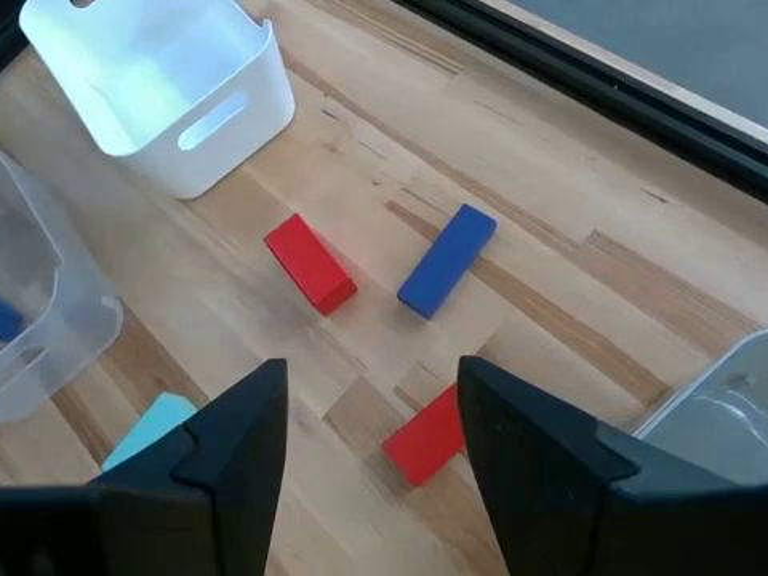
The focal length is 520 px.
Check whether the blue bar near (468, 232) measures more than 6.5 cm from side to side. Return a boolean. False
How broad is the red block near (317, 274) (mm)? 28 mm
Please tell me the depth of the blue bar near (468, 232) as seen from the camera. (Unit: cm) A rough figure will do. 33 cm
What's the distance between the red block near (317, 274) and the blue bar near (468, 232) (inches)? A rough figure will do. 4 in
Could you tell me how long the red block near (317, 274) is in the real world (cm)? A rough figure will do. 7 cm
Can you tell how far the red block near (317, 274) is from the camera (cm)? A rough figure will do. 33 cm
